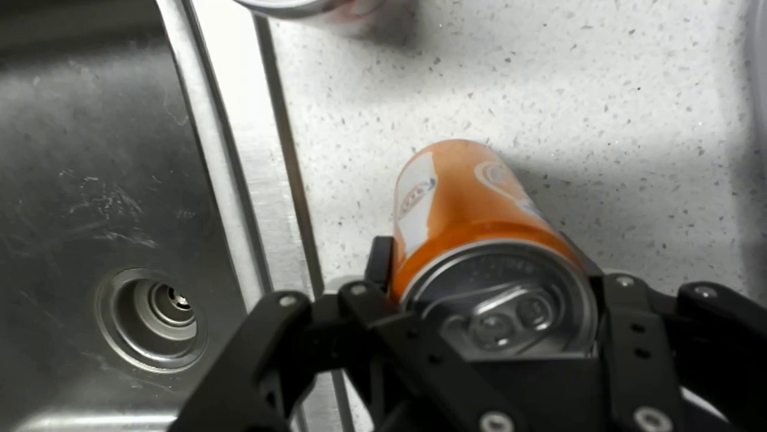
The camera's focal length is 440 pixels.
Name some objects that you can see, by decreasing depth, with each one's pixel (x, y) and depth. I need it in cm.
stainless steel sink: [120, 288]; 43.0 cm
red and silver can: [474, 255]; 12.1 cm

